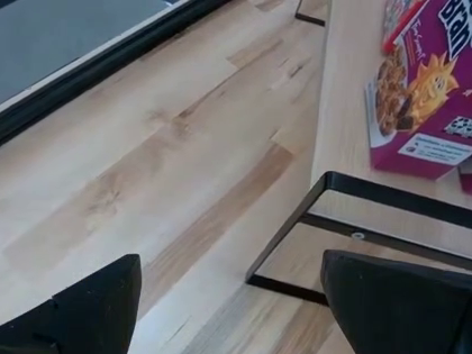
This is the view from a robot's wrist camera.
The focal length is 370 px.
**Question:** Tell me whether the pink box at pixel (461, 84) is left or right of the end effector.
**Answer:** Right

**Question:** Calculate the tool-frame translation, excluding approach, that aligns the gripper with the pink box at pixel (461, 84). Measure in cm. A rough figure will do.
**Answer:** Right by 11 centimetres, up by 5 centimetres

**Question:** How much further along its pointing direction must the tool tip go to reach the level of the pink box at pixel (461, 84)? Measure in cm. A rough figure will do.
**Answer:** Approx. 8 centimetres

